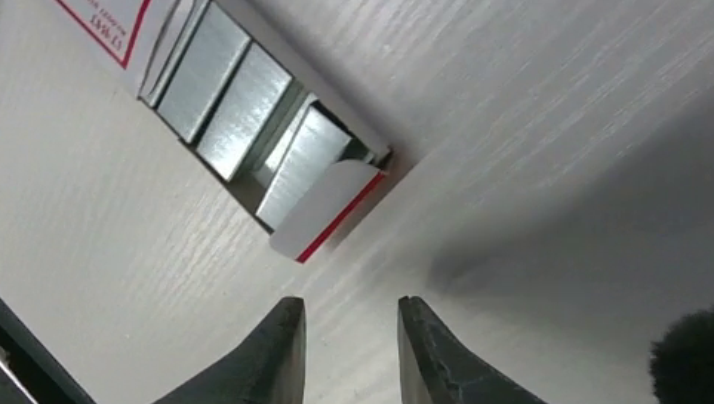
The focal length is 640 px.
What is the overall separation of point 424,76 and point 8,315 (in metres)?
0.237

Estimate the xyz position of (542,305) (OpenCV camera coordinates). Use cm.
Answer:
(4.1, 2.3, 14.1)

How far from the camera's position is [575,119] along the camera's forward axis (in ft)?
0.399

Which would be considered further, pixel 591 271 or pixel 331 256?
pixel 331 256

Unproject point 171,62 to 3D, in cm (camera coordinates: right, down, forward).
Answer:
(-4.4, -3.3, 15.5)

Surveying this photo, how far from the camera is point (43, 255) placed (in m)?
0.239

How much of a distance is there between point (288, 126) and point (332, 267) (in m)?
0.041

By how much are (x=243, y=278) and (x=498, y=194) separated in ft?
0.278

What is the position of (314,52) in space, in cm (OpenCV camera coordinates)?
(-0.9, -3.3, 14.4)

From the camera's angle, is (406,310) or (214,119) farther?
(214,119)

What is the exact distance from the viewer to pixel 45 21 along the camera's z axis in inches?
7.28

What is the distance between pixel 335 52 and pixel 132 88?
5.6cm

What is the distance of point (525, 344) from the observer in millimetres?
147

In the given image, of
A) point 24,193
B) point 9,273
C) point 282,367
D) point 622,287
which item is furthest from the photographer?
point 9,273

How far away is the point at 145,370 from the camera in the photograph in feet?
0.776

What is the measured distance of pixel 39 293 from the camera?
253 millimetres

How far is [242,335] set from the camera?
0.650 ft

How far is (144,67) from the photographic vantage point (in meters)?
0.157

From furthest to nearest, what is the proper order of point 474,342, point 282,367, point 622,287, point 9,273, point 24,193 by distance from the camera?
point 9,273 > point 24,193 > point 474,342 > point 622,287 > point 282,367

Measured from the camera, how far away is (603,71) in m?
0.116

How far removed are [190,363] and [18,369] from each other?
129 millimetres

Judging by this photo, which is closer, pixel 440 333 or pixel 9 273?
pixel 440 333

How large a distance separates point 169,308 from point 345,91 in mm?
108
